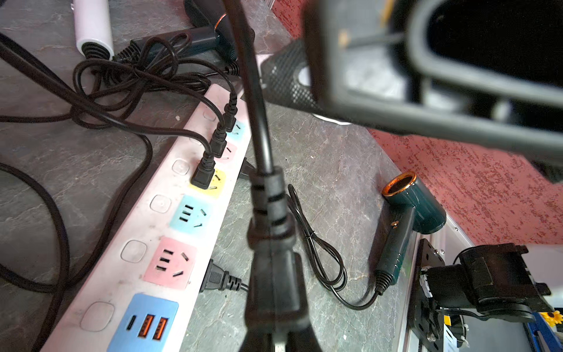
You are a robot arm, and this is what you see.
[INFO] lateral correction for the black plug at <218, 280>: Left.
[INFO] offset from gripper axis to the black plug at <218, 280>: 59 mm to the left / 82 mm down.
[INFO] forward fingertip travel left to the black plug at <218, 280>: 64 mm.
